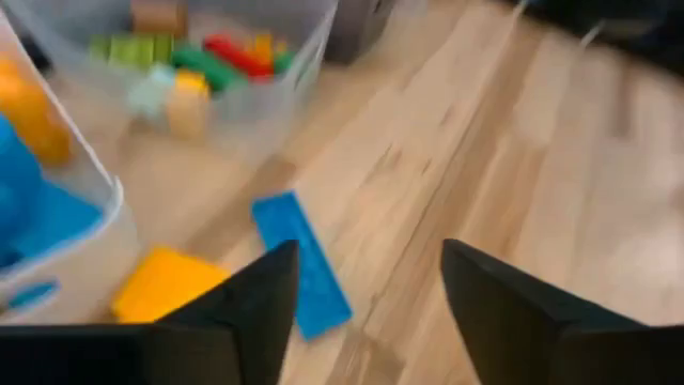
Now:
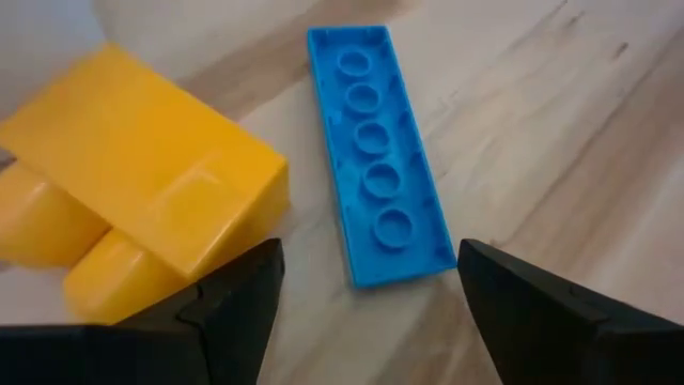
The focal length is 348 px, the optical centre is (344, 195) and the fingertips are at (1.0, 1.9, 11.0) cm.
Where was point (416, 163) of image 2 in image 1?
[323, 265]
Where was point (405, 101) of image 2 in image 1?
[312, 233]
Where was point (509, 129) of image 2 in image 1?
[373, 228]
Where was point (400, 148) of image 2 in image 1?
[313, 256]
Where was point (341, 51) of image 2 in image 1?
[272, 210]
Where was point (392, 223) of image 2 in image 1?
[316, 301]
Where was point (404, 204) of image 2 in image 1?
[321, 289]
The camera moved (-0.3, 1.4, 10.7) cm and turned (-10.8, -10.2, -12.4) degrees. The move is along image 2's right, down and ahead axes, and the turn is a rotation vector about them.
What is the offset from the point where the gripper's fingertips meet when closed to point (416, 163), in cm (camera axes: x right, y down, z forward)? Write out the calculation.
In image 1: (323, 265)
Lens distortion: small
With the camera's turn undone = (323, 265) rotated by (10.8, 10.2, 12.4) degrees = (377, 200)
Parallax in x = 377 - 416 = -39 px
Pixels from centre = 377 - 344 = 33 px
Depth = (focal length * move right - pixels from centre * move ahead) / parallax = (348 * (-0.3) - 33 * 10.7) / (-39) = (-104.4 - 353.1) / (-39) = -457.5 / (-39) = 11.7 cm
Right of the camera = (x - centre x) * depth / focal length = (416 - 344) * 11.7 / 348 = 2.4 cm
Down from the camera = (y - centre y) * depth / focal length = (163 - 195) * 11.7 / 348 = -1.1 cm
Offset = (right, down, depth) - fingertips = (2.4, -1.1, 11.7) - (1.0, 1.9, 11.0) = (1.4, -3.0, 0.7) cm
Between the fingers? no
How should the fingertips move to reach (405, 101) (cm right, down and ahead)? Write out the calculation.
In image 1: (312, 233)
Lens distortion: small
With the camera's turn undone = (312, 233) rotated by (10.8, 10.2, 12.4) degrees = (374, 166)
Parallax in y = 166 - 101 = 65 px
Pixels from centre = 166 - 195 = -29 px
Depth = (focal length * move down - pixels from centre * move ahead) / parallax = (348 * 1.4 - (-29) * 10.7) / 65 = (487.2 - (-310.3)) / 65 = 797.5 / 65 = 12.3 cm
Right of the camera = (x - centre x) * depth / focal length = (405 - 344) * 12.3 / 348 = 2.2 cm
Down from the camera = (y - centre y) * depth / focal length = (101 - 195) * 12.3 / 348 = -3.3 cm
Offset = (right, down, depth) - fingertips = (2.2, -3.3, 12.3) - (1.0, 1.9, 11.0) = (1.2, -5.2, 1.3) cm
Between the fingers? no
